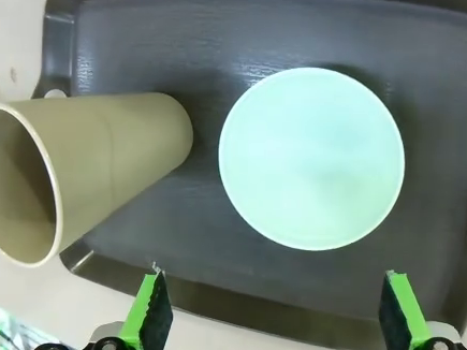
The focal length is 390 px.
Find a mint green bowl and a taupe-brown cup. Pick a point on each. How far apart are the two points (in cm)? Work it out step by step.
Mint green bowl: at (309, 158), depth ≈ 27.7 cm
Taupe-brown cup: at (61, 174), depth ≈ 15.7 cm
Gap in the image plane ≈ 12.2 cm
Depth gap = 27.7 − 15.7 = 12.0 cm
Distance = √(gap in the image plane² + depth gap²) = √(12.2² + 12.0²) = 17.1 cm
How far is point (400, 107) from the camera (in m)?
0.259
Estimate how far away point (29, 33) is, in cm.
32.8
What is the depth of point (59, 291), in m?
0.422
